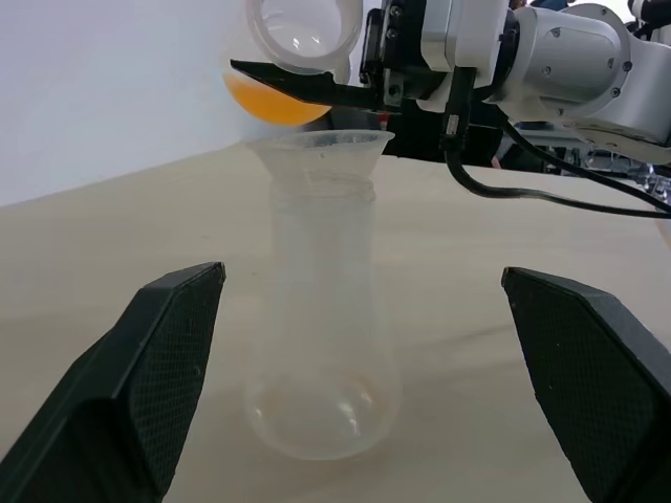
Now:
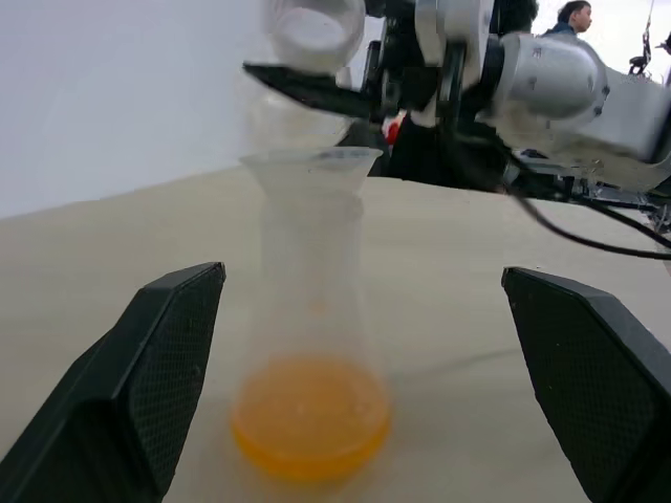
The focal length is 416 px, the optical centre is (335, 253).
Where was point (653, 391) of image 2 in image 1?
on the gripper
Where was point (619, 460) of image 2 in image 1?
on the gripper
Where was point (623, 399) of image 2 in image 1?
on the gripper
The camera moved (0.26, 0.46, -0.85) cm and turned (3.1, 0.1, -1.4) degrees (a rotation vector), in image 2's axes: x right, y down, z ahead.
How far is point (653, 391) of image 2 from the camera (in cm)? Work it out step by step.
In image 1: it moves with the camera, so can't triangulate
Depth by eye ~ 5.8 cm
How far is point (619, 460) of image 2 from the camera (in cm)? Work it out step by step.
In image 1: it moves with the camera, so can't triangulate
Depth by eye ~ 6.2 cm
